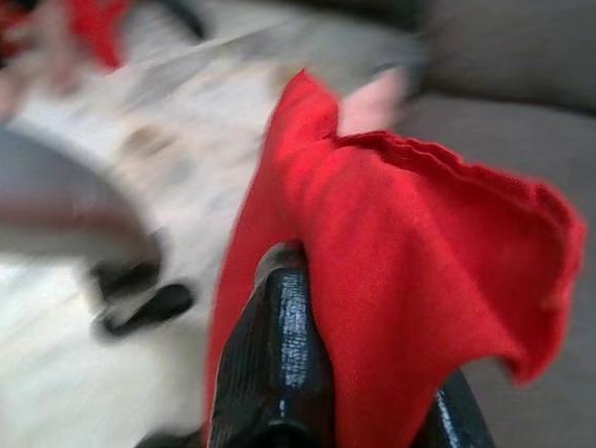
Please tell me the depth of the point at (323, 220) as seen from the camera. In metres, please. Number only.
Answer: 0.073
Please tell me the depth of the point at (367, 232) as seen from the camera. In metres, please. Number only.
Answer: 0.068
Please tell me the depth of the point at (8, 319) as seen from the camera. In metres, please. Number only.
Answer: 0.792
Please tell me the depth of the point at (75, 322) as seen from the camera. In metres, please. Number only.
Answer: 0.789
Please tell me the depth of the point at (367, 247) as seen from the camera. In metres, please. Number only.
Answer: 0.066
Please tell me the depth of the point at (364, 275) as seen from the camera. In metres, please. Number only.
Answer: 0.064
